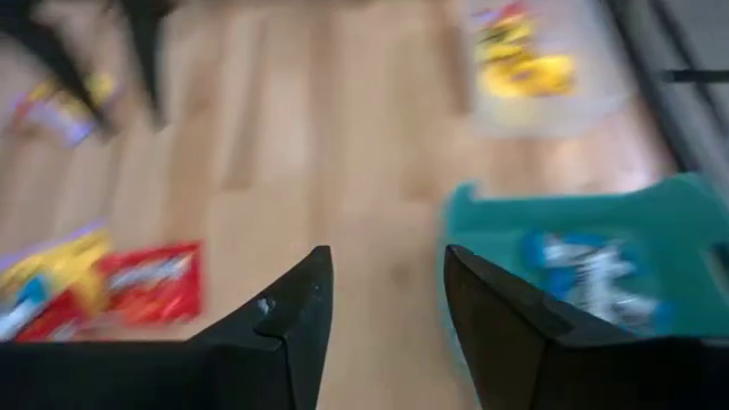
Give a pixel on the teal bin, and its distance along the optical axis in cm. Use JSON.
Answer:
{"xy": [592, 273], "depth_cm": 29.3}

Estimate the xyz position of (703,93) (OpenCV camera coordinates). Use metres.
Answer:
(1.333, -0.432, 1.443)

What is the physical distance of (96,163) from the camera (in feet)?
1.159

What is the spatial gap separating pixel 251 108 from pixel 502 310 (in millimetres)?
362

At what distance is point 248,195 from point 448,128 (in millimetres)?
204

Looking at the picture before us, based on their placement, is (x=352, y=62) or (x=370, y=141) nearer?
(x=370, y=141)

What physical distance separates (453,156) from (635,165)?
17.6cm

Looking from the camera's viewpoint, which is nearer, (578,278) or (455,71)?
(578,278)

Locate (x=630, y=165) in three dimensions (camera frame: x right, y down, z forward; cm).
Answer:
(25.9, -3.7, 35.6)

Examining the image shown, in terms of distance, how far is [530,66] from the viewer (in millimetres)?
354

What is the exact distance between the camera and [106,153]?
359mm

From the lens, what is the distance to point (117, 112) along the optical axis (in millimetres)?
380

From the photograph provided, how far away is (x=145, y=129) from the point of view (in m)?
0.371

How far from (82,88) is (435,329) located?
28.0 cm

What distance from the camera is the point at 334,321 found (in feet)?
0.961

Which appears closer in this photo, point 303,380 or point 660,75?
point 303,380

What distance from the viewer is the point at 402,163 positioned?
35.5cm

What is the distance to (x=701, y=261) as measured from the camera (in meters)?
0.268
